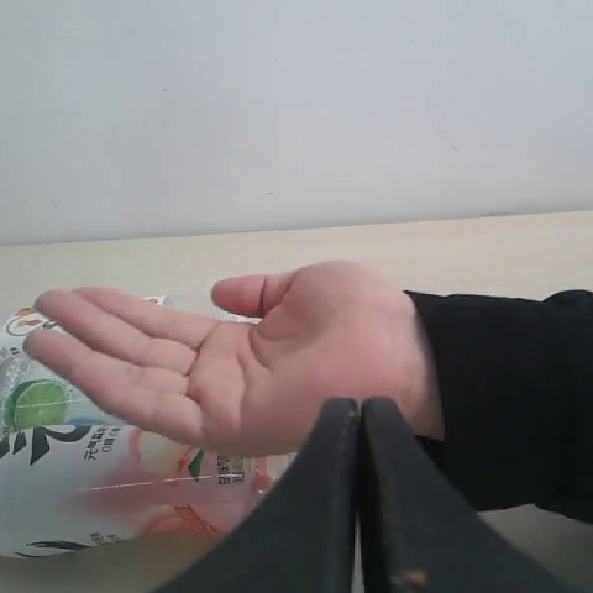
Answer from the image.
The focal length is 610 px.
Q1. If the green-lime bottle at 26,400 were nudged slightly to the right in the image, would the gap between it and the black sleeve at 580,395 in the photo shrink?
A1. Yes.

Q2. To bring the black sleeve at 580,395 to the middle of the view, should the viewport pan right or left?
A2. Right.

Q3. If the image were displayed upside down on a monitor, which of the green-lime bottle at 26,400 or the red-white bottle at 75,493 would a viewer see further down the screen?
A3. The green-lime bottle.

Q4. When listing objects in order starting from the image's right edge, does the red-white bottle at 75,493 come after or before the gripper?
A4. After.

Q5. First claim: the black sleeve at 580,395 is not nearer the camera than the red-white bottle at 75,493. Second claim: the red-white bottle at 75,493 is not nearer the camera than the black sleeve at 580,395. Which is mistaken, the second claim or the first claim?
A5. The first claim.

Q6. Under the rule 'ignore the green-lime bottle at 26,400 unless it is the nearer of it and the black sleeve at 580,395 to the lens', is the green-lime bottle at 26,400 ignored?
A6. Yes.

